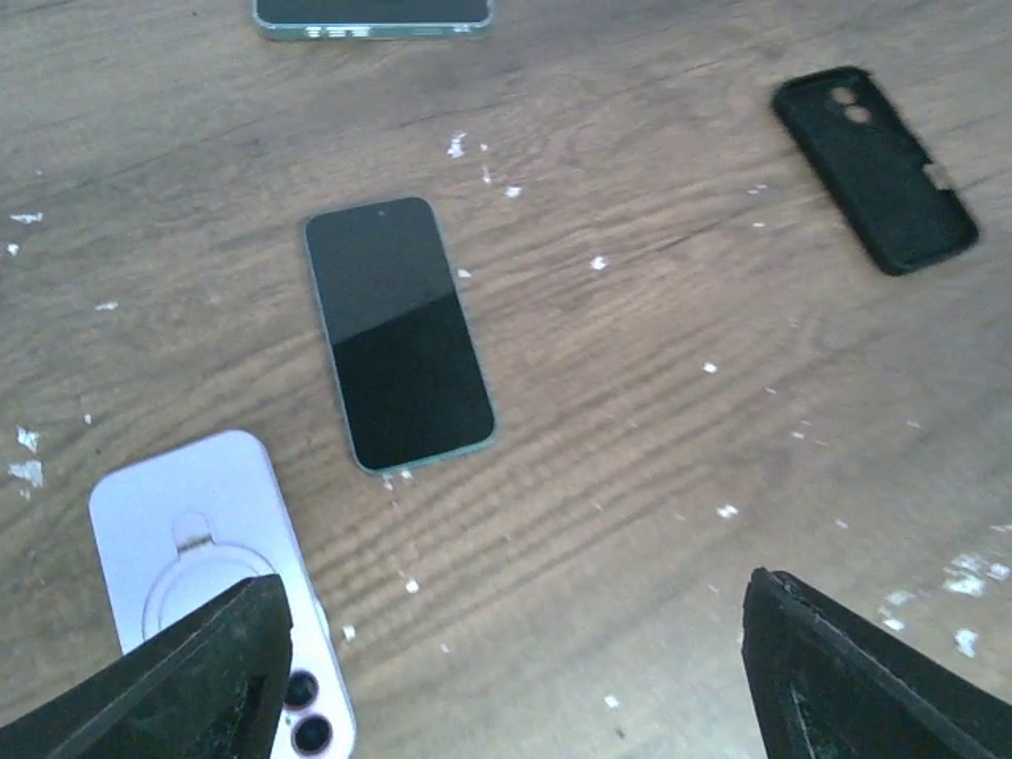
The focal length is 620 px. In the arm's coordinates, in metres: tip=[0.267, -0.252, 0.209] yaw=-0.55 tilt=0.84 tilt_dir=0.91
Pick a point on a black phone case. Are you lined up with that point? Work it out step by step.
Black phone case: at (897, 198)
Going straight down, the gripper lands at: (464, 631)
Gap right in the picture ≈ 0.269 m
Gap up in the picture ≈ 0.253 m
Picture right, in the arm's axes = (cos(yaw), sin(yaw)) = (cos(-0.55), sin(-0.55)) = (0.853, -0.523)
Picture up, in the arm's axes = (-sin(yaw), cos(yaw)) = (0.523, 0.853)
Move = gap right × picture right + gap up × picture up = 0.269 × (0.853, -0.523) + 0.253 × (0.523, 0.853) = (0.362, 0.075) m
Target = tip + move = (0.267, -0.252) + (0.362, 0.075) = (0.629, -0.177) m
Distance to move = √(0.362² + 0.075²) = 0.370 m
Lined up (within 0.02 m)? 0.370 ≥ 0.02, so no
